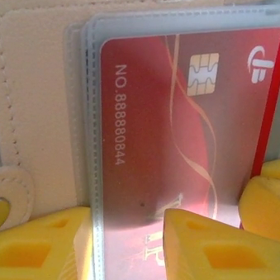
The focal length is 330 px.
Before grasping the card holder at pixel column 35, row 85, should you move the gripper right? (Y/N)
N
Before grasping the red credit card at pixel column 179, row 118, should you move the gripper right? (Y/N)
Y
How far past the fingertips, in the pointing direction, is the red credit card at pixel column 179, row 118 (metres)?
Around 0.007 metres to go.
